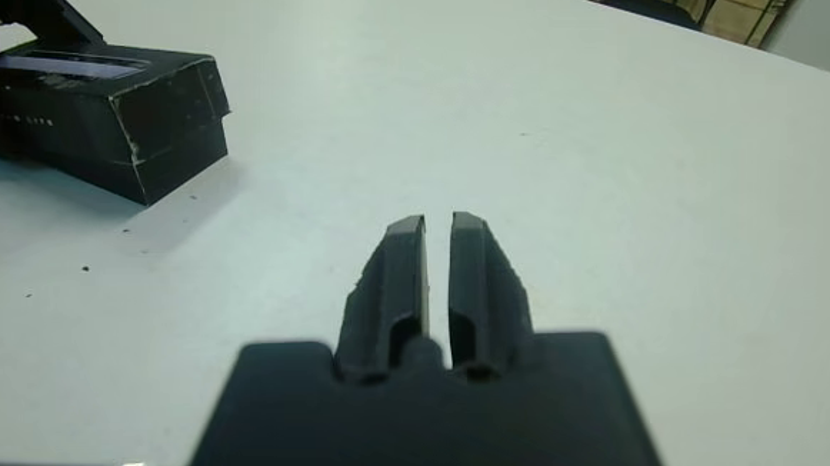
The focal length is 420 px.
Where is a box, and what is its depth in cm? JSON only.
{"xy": [125, 117], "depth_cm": 15.2}
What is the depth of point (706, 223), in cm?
23.0
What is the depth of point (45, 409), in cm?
11.4
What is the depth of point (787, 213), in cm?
25.1
